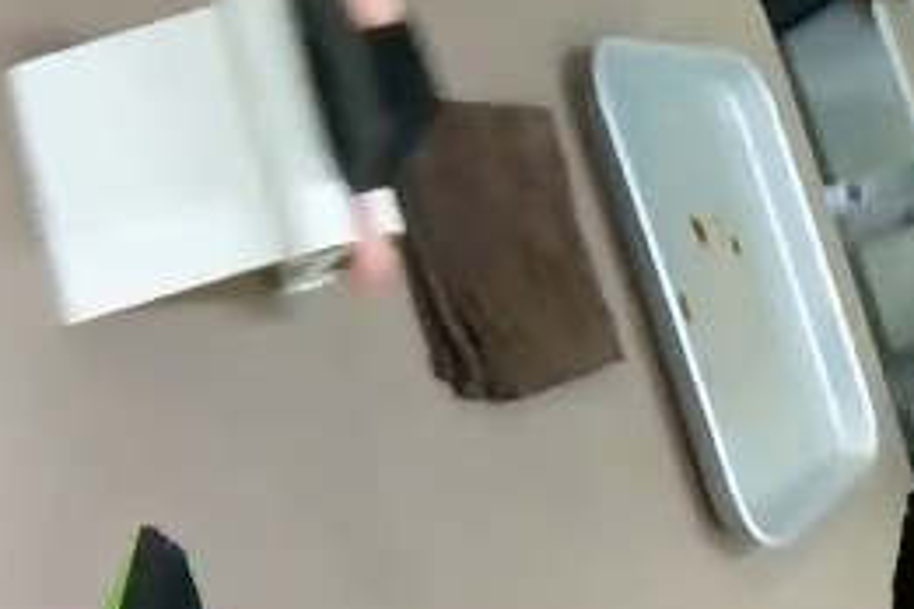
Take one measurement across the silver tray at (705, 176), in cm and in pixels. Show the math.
Real span ≈ 37.1 cm
Edges: (663, 46), (812, 523)
Span in the image = sqrt((812 - 663)^2 + (523 - 46)^2) = 500 px
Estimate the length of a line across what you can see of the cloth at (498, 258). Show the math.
Real span ≈ 16.8 cm
Edges: (452, 102), (538, 394)
Span in the image = sqrt((538 - 452)^2 + (394 - 102)^2) = 304 px
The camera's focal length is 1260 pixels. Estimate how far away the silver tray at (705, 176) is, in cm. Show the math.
Distance = focal length * real span / span in the image = 1260 * 37.1 / 500 = 93.5 cm
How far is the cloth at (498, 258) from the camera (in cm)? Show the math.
Distance = focal length * real span / span in the image = 1260 * 16.8 / 304 = 69.6 cm
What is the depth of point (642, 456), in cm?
75.8
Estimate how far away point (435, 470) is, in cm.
59.9
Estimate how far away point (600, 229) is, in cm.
80.9
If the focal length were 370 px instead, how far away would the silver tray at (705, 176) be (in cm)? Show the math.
Distance = focal length * real span / span in the image = 370 * 37.1 / 500 = 27.5 cm
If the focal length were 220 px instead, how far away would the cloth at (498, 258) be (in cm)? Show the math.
Distance = focal length * real span / span in the image = 220 * 16.8 / 304 = 12.2 cm
